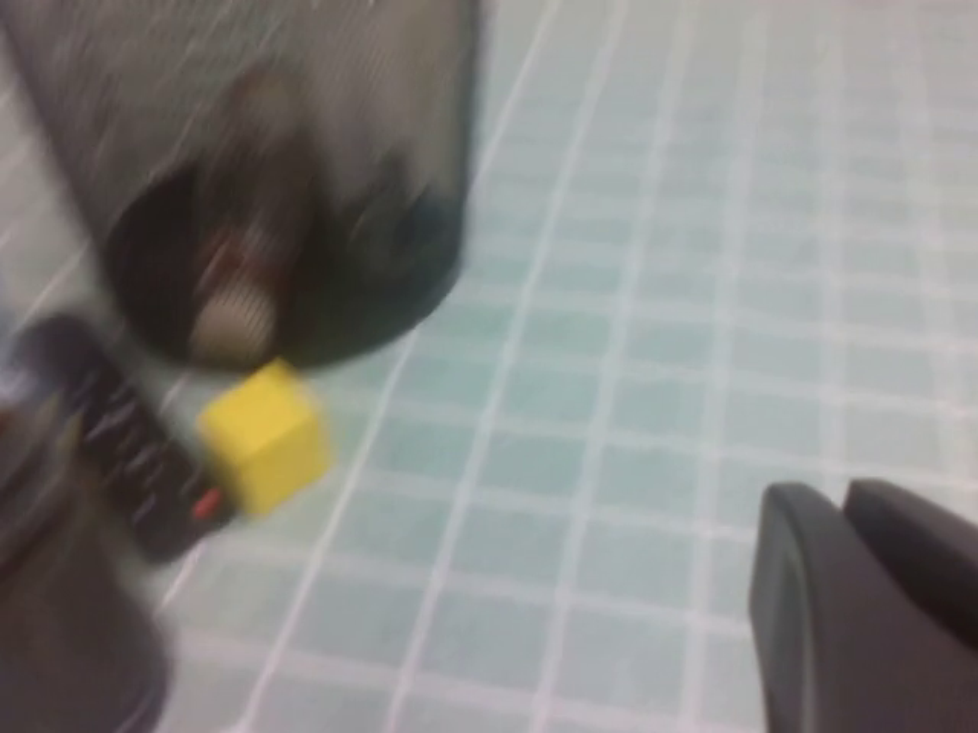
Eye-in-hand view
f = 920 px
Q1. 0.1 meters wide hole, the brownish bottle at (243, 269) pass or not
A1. Yes

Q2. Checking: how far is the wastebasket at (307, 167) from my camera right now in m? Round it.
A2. 0.35

